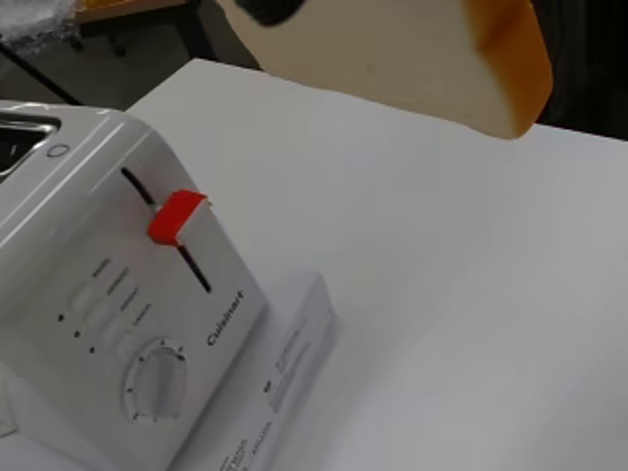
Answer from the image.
Q: i need the depth for the red lever @ (177, 214)
I need it in meters. Leave out the unit.
A: 0.332
Q: Which is more close to camera, the round dial @ (157, 385) or pixel (562, 387)?
A: round dial @ (157, 385)
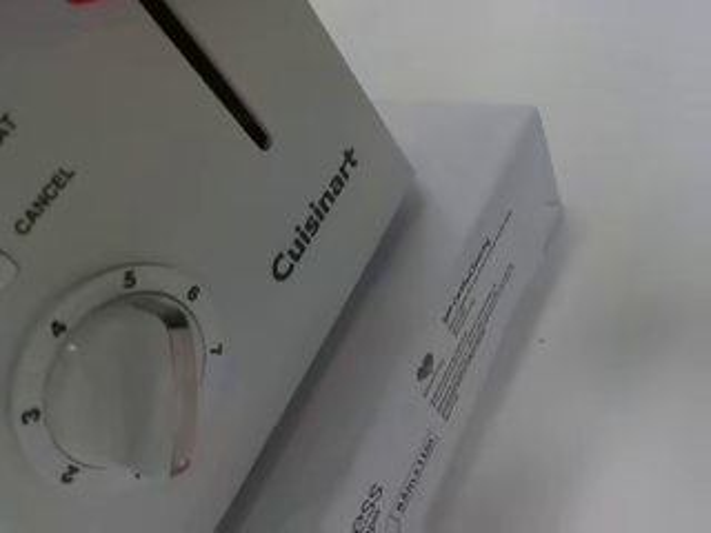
Q: i need the depth for pixel (645, 163)
I need it in meters. Leave out the unit.
A: 0.271
Q: Which is more close to camera, pixel (385, 209) or pixel (72, 54)?
A: pixel (72, 54)
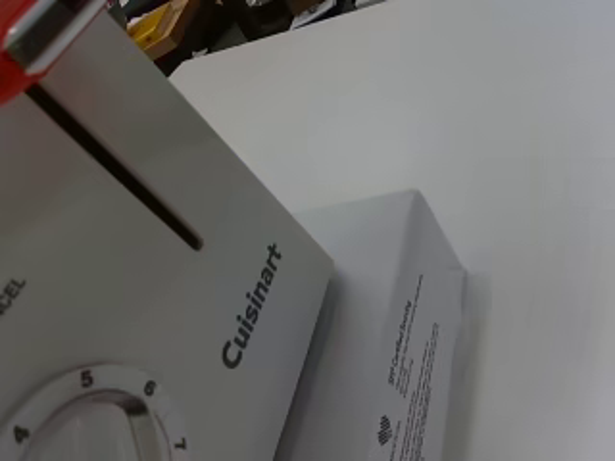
Q: i need the depth for the browning dial @ (91, 423)
I need it in meters. Leave out the unit.
A: 0.129
Q: Which is more close to camera, the red lever @ (16, 45) or pixel (235, 248)?
A: red lever @ (16, 45)
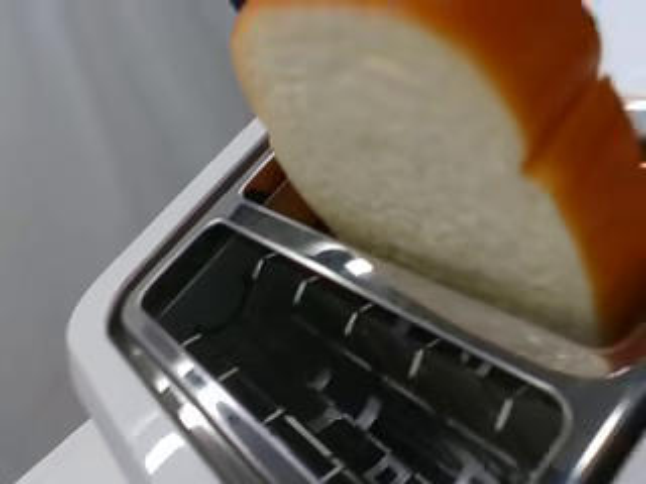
Q: i need the depth for pixel (21, 355)
I need it in meters. Leave out the unit.
A: 1.081
Q: Which is more close to camera, pixel (229, 196) or pixel (25, 255)?
A: pixel (229, 196)
